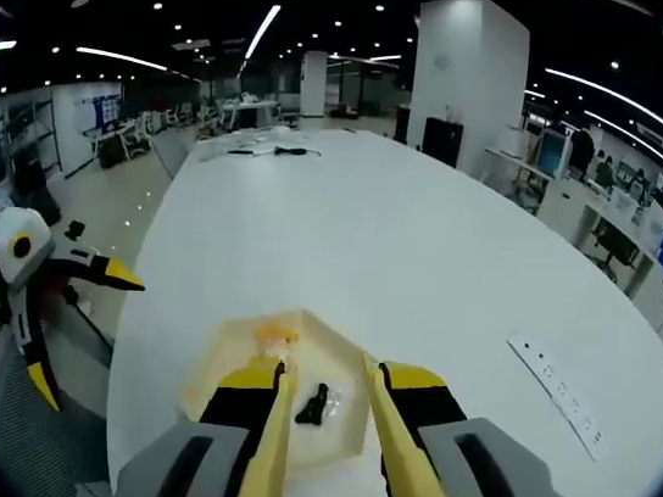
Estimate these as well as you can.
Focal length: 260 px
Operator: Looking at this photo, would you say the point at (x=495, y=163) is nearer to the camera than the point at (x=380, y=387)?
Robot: No
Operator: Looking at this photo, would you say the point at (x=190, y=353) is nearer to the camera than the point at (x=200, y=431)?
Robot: No
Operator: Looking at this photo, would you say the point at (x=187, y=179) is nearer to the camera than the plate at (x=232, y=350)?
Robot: No
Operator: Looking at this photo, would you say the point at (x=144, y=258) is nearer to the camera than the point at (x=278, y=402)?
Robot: No
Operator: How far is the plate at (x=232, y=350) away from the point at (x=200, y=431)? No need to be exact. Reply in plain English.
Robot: Best guess: 10 inches.
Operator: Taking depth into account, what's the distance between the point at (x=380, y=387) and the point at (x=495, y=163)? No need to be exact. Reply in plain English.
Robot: They're about 118 inches apart.
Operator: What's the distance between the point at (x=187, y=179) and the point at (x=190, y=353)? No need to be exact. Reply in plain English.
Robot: Looks like 29 inches.
